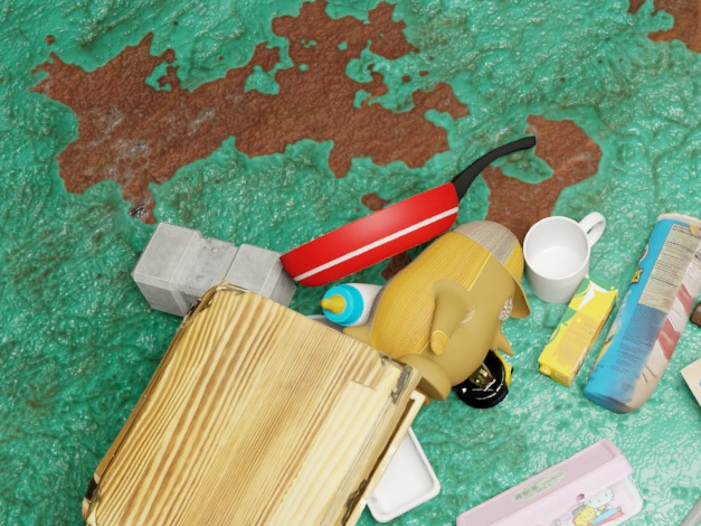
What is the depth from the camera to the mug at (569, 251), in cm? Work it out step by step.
Edge pixels: (561, 215), (561, 303)
Actual span across the view ≈ 10.0 cm
Apparent span = 303 - 215 = 88 px
Focal length ≈ 1030 px
Depth = focal length · actual span / apparent span = 1030 · 10.0 / 88 = 117.0 cm
